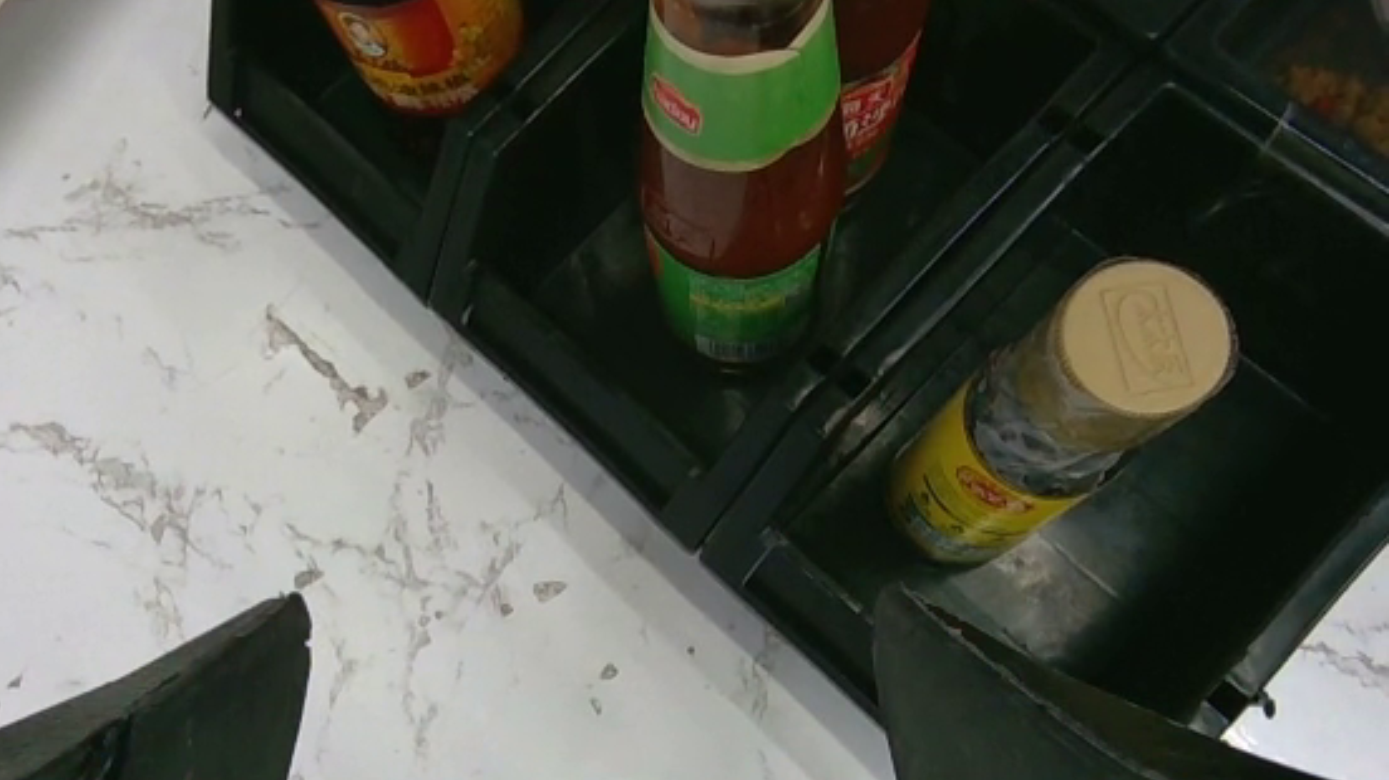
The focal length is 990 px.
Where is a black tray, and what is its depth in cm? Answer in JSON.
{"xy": [1178, 585], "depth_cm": 29.7}
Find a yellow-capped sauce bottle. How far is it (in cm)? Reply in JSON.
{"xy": [1133, 351], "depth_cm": 16.6}
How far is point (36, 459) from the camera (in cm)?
36.7
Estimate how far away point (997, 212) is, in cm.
25.2
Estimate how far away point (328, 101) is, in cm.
37.7
